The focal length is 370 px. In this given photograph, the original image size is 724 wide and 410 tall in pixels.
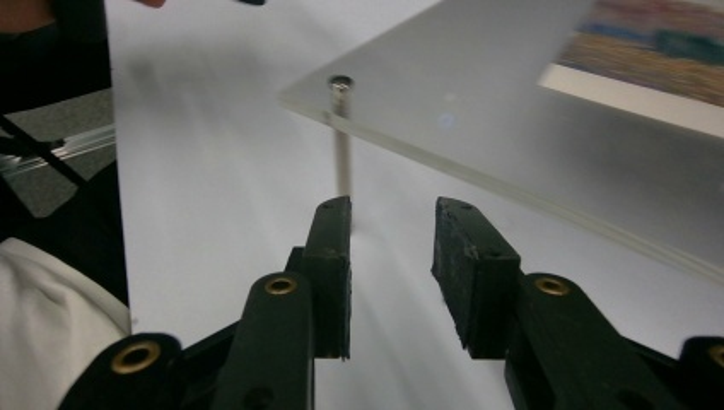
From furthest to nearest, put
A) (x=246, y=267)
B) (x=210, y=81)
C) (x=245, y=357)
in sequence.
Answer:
1. (x=210, y=81)
2. (x=246, y=267)
3. (x=245, y=357)

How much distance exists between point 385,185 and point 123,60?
223 mm

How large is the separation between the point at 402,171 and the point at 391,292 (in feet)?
0.211

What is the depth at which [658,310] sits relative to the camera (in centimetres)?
13.7

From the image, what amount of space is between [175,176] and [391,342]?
0.139 metres

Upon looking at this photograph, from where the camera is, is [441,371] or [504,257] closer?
[504,257]

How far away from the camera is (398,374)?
130 millimetres

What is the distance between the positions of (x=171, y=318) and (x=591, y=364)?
5.85 inches

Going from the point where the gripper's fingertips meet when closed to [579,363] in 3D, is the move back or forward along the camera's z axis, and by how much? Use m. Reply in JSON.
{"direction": "back", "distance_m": 0.065}

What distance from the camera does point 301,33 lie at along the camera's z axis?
27.2cm

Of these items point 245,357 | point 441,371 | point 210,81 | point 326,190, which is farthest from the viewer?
point 210,81

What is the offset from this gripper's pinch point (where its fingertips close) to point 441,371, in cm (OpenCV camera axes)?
(1.9, 5.2, 1.7)

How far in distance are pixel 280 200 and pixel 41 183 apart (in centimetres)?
112.5

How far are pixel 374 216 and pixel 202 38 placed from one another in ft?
0.687

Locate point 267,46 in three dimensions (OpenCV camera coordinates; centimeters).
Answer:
(-6.7, -11.2, 26.3)

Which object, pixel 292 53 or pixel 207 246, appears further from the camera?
pixel 292 53

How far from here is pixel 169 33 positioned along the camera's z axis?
28.4 centimetres

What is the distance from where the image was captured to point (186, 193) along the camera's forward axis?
0.612 ft

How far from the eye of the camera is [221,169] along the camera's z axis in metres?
0.195

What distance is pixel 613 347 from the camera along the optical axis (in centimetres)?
5.0

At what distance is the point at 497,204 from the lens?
0.170m

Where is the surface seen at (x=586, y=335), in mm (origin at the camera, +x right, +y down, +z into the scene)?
(32, 19, 53)

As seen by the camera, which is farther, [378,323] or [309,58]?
[309,58]

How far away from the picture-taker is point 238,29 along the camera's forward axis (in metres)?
0.280

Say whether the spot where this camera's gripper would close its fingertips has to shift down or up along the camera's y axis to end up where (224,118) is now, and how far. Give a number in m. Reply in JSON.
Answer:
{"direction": "up", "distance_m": 0.057}

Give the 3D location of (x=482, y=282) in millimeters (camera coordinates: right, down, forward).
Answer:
(22, 14, 68)

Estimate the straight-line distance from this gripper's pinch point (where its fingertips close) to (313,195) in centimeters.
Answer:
7.6
